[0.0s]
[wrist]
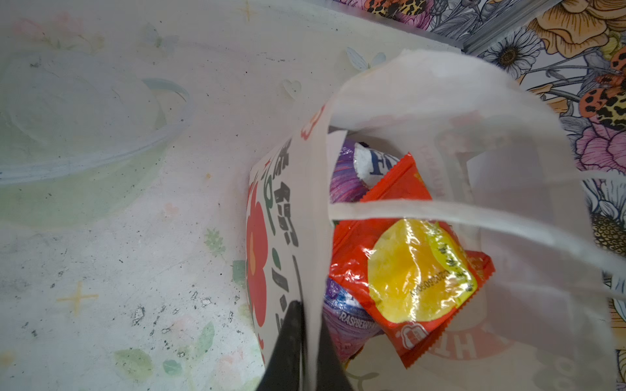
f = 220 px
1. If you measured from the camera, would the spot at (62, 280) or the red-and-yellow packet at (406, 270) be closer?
The red-and-yellow packet at (406, 270)
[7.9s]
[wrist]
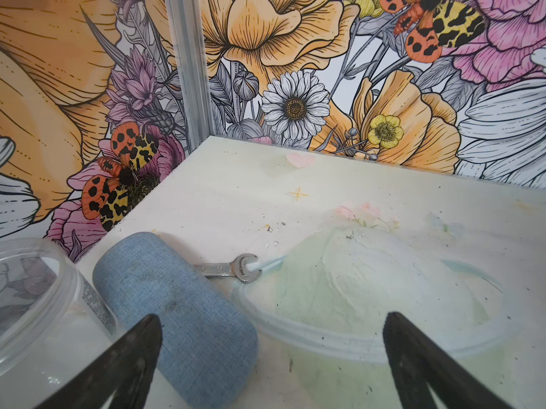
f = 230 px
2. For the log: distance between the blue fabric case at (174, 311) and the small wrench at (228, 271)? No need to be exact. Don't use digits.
Seven centimetres
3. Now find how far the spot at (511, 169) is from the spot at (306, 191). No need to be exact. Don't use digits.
Thirty-seven centimetres
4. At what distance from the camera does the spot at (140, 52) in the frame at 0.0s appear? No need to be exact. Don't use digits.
Twenty-nine centimetres
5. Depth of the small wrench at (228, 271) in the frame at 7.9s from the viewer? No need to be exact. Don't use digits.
Twenty-four centimetres
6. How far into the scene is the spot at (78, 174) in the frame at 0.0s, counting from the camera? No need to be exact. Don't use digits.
Twenty-five centimetres
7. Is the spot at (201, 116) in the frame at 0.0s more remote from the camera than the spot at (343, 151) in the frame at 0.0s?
Yes
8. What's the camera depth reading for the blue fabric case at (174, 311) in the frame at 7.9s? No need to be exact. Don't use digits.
Seventeen centimetres
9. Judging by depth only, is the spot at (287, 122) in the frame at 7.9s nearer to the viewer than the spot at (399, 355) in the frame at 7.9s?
No
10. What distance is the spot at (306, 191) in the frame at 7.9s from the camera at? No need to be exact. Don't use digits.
Thirty-four centimetres
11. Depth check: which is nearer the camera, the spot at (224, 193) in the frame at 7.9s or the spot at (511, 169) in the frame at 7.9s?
The spot at (224, 193) in the frame at 7.9s
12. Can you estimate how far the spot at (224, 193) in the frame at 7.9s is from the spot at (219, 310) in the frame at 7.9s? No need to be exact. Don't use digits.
Eighteen centimetres
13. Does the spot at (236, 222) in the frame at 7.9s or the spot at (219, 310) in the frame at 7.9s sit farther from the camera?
The spot at (236, 222) in the frame at 7.9s
